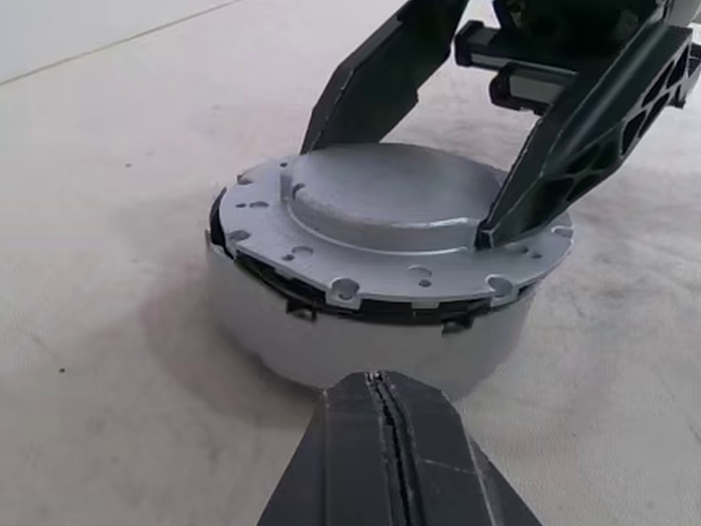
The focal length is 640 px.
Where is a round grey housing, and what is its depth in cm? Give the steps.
Pixel: (346, 263)
Edges: (208, 257), (542, 277)
Span in the image = sqrt((542 - 208)^2 + (277 - 257)^2) = 335 px
Physical span: about 8.3 cm
Depth = focal length * physical span / span in the image = 640 * 8.3 / 335 = 15.9 cm
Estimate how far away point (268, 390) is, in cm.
16.9
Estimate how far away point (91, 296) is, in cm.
19.3
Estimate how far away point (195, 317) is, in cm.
18.9
